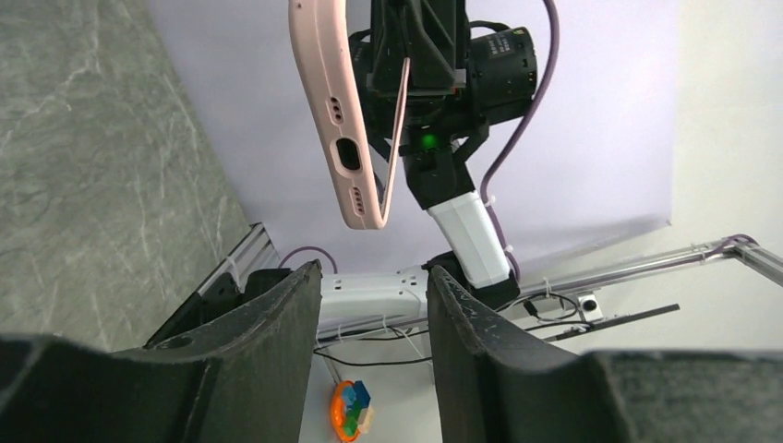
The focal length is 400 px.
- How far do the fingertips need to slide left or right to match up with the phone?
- 0.001 metres to the left
